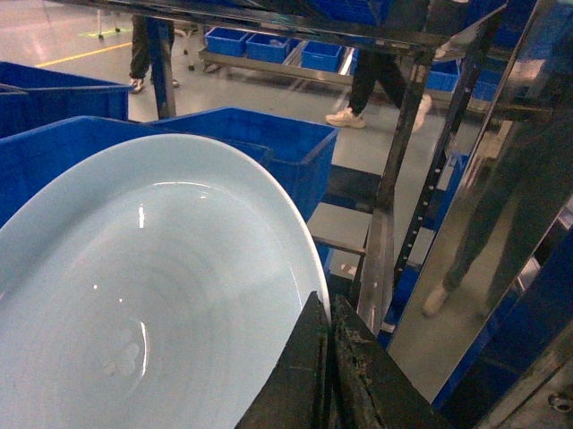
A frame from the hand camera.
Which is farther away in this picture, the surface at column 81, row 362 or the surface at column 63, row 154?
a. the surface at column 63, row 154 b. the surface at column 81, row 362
a.
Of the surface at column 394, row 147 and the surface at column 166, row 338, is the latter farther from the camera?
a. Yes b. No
b.
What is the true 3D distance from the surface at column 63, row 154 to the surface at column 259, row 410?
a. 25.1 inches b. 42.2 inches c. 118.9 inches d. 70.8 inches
a.
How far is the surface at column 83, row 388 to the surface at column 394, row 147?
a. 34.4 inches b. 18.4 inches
a.
